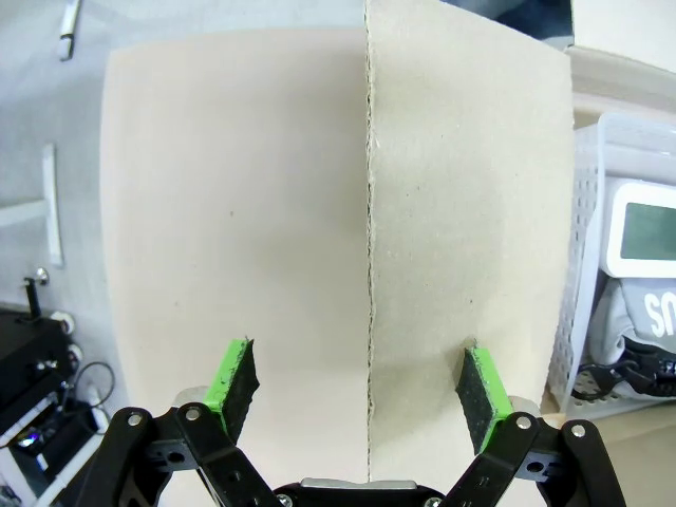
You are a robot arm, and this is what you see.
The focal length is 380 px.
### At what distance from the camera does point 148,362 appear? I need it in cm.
About 33.0 centimeters

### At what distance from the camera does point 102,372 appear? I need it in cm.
About 129.5 centimeters

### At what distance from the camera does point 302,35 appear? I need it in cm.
About 25.0 centimeters

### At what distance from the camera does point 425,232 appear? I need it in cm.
About 12.4 centimeters

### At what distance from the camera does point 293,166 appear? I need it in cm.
About 27.6 centimeters

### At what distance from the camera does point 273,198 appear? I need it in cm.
About 28.3 centimeters

